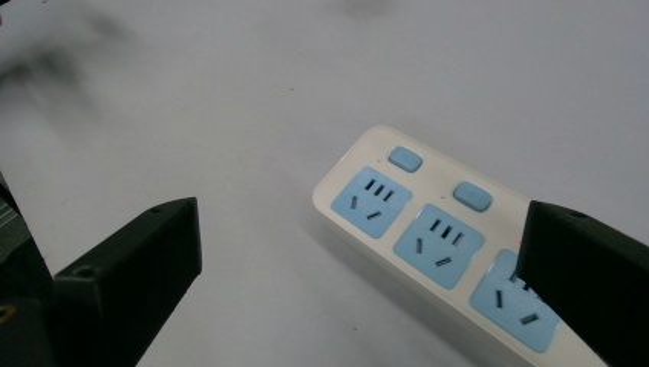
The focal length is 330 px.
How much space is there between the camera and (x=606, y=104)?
0.712 feet

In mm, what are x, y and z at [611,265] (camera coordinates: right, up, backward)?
(58, -17, -67)

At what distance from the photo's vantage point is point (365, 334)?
0.180 metres

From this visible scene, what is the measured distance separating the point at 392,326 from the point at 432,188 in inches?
3.06

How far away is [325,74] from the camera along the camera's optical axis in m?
0.278

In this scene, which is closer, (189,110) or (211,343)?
(211,343)

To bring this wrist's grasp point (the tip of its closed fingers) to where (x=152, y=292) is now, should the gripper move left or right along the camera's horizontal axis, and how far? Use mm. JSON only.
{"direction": "left", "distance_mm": 42}

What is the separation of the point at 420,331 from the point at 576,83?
0.655 ft

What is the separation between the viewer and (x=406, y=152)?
0.633 feet

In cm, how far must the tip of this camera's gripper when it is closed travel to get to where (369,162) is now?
8.8

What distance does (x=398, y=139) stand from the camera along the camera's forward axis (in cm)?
20.1

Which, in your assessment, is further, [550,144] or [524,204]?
[550,144]

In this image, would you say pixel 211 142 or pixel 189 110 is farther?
pixel 189 110

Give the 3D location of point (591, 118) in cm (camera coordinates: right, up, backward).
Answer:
(17.4, 4.2, -21.4)

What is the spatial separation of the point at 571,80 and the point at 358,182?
0.173m

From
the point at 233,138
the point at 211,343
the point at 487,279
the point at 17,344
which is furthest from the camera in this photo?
the point at 233,138

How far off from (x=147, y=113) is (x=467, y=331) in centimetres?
29.9

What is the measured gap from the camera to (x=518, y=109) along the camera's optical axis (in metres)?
0.228

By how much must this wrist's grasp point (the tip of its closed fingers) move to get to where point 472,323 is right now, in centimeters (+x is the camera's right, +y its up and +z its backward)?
(5.8, -5.7, -3.7)

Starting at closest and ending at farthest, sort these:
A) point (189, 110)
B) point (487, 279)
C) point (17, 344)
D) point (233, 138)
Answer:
point (17, 344)
point (487, 279)
point (233, 138)
point (189, 110)

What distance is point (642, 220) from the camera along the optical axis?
181mm

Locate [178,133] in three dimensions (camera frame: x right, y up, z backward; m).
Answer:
(-0.122, 0.042, -0.278)

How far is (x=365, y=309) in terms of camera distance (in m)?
0.186

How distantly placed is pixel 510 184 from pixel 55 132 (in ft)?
1.265

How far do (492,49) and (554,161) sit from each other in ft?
0.342

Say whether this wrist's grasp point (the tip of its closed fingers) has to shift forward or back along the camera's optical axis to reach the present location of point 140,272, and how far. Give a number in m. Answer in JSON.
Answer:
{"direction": "back", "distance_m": 0.051}

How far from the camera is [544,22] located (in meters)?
0.259
